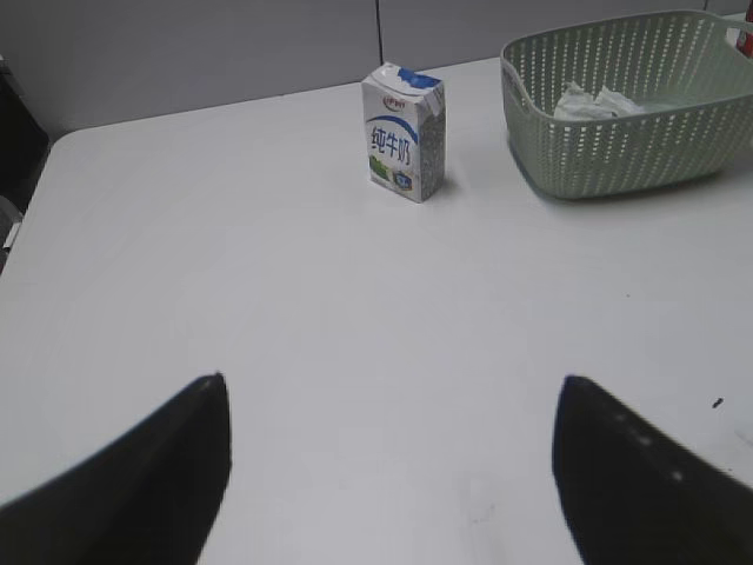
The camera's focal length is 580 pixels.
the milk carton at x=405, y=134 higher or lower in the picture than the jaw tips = Higher.
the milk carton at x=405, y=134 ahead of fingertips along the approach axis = 39.0 centimeters.
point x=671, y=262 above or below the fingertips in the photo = Above.
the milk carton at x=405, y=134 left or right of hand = Right.
